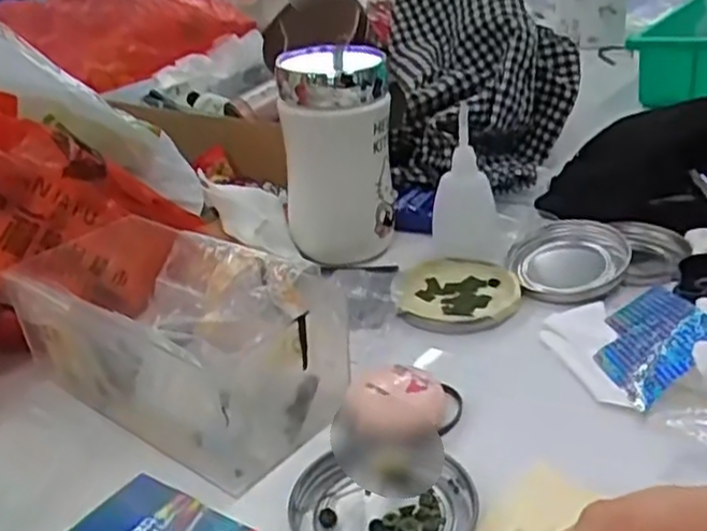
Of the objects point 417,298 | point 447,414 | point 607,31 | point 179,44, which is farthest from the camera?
point 607,31

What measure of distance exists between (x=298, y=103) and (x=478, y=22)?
235 millimetres

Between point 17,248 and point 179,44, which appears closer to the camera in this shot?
point 17,248

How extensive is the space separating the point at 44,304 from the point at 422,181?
330mm

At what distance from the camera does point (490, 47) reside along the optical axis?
0.645 meters

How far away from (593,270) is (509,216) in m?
0.078

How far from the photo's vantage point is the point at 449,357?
1.379 ft

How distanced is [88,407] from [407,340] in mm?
182

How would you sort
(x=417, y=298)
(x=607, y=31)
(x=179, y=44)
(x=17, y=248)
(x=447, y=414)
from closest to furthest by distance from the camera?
(x=447, y=414) → (x=17, y=248) → (x=417, y=298) → (x=179, y=44) → (x=607, y=31)

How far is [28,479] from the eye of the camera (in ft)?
1.188

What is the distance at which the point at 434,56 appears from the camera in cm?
68.4

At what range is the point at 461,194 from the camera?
0.520m

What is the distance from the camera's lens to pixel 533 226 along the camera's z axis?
1.789 feet

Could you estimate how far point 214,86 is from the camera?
729 millimetres

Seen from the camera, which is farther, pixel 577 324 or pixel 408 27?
pixel 408 27

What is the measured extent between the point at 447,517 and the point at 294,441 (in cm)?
9.1

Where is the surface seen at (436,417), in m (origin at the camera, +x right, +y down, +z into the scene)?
(0.041, 0.074, 0.364)

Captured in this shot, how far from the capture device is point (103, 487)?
0.355 meters

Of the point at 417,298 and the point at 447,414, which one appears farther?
the point at 417,298

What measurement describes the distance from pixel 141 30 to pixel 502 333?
0.543 m

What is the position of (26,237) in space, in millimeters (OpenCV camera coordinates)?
(-180, -16, 412)

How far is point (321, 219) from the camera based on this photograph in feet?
1.742

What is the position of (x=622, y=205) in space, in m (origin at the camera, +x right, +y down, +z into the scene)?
(0.199, -0.044, 0.552)
